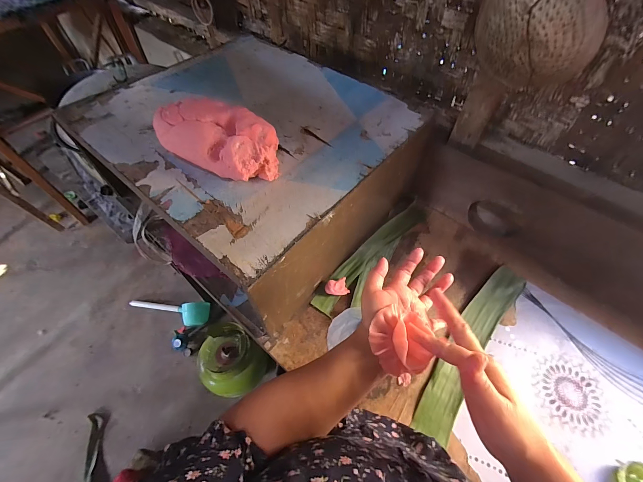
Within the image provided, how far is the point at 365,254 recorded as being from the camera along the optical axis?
670mm

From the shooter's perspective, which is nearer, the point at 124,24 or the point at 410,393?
the point at 410,393

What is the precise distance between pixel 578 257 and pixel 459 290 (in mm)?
270

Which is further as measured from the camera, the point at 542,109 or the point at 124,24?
the point at 124,24

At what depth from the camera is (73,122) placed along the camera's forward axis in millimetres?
552

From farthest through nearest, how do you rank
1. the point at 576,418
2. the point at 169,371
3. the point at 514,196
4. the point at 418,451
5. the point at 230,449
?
1. the point at 169,371
2. the point at 514,196
3. the point at 576,418
4. the point at 418,451
5. the point at 230,449

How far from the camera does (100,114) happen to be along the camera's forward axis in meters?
0.57

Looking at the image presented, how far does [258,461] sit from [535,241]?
2.411 feet

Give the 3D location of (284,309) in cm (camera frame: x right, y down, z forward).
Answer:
(-6.9, 12.9, 53.5)

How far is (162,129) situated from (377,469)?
52.4 cm

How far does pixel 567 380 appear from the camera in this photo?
1.749ft

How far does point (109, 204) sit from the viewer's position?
3.781 ft

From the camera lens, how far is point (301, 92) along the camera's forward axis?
25.21 inches

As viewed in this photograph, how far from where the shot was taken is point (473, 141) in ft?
2.14

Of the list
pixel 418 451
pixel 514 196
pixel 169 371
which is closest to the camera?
pixel 418 451

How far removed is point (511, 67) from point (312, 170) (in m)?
0.36

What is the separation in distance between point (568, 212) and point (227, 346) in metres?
1.10

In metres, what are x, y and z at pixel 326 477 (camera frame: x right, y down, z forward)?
(0.004, 0.182, 0.218)

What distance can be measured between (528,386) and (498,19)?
629 mm

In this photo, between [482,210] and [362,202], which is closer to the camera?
[362,202]

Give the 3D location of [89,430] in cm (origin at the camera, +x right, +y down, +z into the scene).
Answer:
(-90.6, 74.2, 110.5)

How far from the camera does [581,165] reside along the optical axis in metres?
0.65

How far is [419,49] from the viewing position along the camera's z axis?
2.349ft
